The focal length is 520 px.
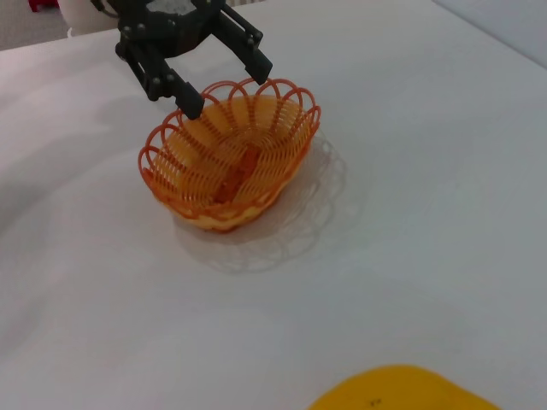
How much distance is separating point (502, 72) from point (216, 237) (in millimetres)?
350

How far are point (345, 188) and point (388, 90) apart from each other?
0.162 m

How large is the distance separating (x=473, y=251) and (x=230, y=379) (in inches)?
7.05

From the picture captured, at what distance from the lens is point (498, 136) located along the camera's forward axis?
44.4 centimetres

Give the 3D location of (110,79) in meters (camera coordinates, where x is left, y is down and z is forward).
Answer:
(0.189, -0.143, 0.585)

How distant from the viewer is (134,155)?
463 mm

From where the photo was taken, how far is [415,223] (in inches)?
14.58

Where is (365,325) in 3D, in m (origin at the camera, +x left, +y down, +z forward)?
(-0.051, 0.071, 0.307)

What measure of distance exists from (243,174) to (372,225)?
4.59 inches

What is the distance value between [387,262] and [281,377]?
0.107 metres

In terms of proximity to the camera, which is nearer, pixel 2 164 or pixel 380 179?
pixel 380 179

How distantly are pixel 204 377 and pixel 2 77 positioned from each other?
0.490 metres

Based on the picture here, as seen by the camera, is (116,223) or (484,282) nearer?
(484,282)

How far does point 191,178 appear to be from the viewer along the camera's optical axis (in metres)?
0.421

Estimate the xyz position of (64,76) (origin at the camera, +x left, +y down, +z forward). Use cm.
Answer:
(24.6, -14.9, 59.8)

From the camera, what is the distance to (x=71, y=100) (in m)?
0.552

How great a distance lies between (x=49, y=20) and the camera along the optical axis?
2.241 m

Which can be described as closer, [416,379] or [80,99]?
[416,379]

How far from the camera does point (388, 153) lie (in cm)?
43.7

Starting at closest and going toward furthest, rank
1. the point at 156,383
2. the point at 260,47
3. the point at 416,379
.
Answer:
the point at 416,379 → the point at 156,383 → the point at 260,47

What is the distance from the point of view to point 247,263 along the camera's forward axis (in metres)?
0.353

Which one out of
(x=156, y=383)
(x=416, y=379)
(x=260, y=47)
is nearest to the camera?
(x=416, y=379)

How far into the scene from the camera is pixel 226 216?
35.4 cm
